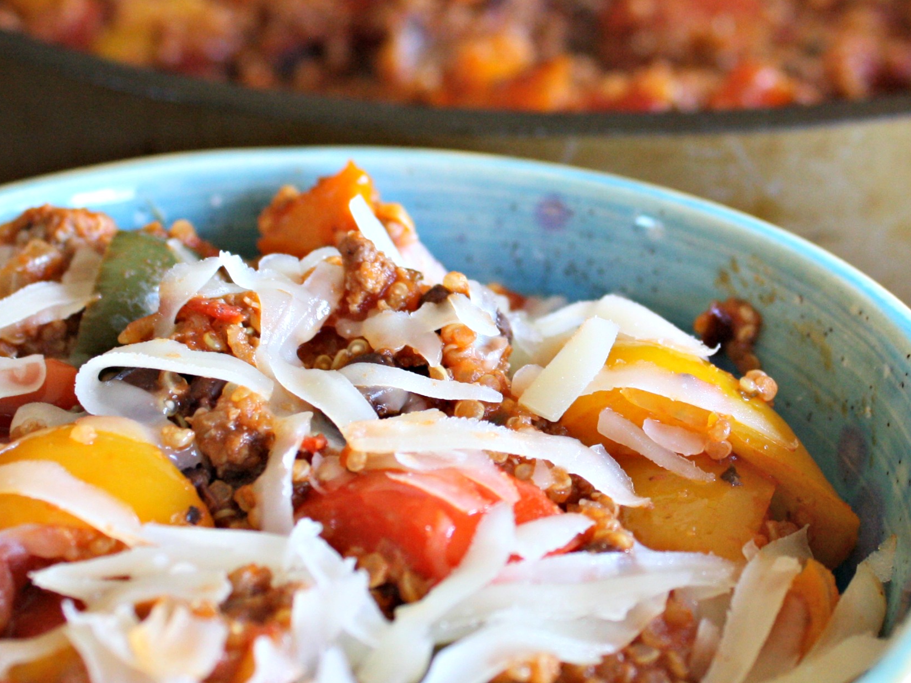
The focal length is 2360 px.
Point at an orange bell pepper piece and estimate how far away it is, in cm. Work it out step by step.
Pixel: (741, 437)
Edges: (606, 364), (859, 521)
Apparent span = sqrt((859 - 606)^2 + (521 - 364)^2) = 298 px
Actual span ≈ 3.2 cm
Depth = focal length * actual span / apparent span = 2360 * 3.2 / 298 = 25.3 cm
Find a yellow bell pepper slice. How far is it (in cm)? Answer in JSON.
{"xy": [79, 460], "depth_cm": 23.4}
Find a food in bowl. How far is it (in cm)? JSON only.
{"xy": [246, 558], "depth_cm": 22.6}
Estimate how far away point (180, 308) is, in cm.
25.6
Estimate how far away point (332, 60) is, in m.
0.423
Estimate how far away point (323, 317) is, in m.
0.258
